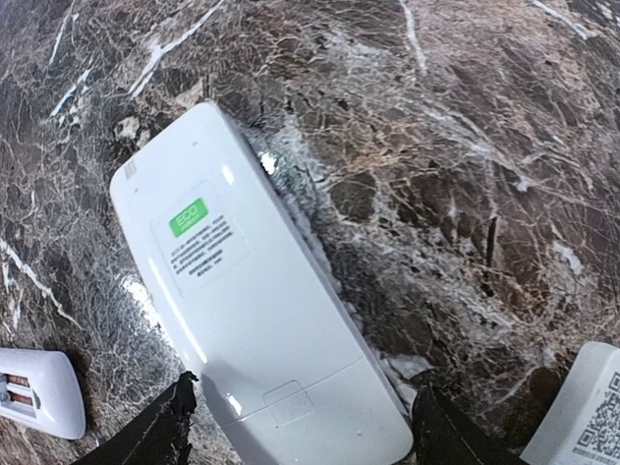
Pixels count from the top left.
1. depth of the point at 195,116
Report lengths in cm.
11.1 centimeters
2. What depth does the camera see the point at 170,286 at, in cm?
10.4 centimeters
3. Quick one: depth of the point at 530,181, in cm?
10.1 centimeters
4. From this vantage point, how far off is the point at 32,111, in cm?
16.4 centimeters
